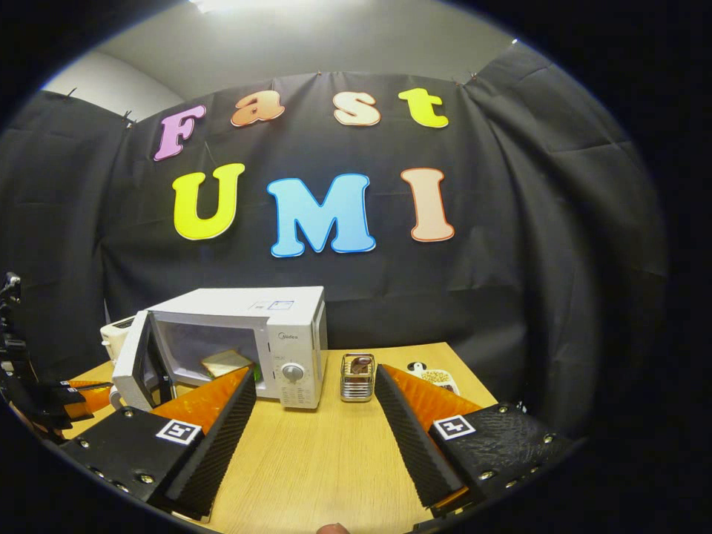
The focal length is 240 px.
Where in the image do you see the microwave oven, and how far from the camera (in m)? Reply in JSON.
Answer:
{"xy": [274, 337], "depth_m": 0.377}

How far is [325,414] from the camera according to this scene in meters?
0.392

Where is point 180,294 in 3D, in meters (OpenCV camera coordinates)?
(-0.653, 0.115, 0.714)

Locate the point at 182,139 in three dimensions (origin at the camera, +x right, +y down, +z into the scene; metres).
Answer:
(-0.709, -0.647, 0.684)

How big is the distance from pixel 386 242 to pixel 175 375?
75.5 centimetres

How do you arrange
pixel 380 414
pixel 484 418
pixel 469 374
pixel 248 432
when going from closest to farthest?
pixel 484 418 < pixel 248 432 < pixel 380 414 < pixel 469 374

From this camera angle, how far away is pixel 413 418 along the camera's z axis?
8.3 cm

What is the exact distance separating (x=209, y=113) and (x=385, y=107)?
0.757 m

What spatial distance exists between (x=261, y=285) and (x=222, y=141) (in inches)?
26.35

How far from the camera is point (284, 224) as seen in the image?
0.736 meters

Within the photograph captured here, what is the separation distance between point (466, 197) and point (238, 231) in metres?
0.823

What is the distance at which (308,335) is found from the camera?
38.2cm

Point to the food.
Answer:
[225, 362]

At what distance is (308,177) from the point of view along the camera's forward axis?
0.738m

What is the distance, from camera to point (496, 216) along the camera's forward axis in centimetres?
77.7

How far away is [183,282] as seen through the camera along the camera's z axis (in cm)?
71.5

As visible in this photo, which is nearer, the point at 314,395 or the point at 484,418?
the point at 484,418

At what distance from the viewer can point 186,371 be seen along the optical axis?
422mm

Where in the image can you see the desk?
(318, 475)

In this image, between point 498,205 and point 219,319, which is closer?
point 219,319
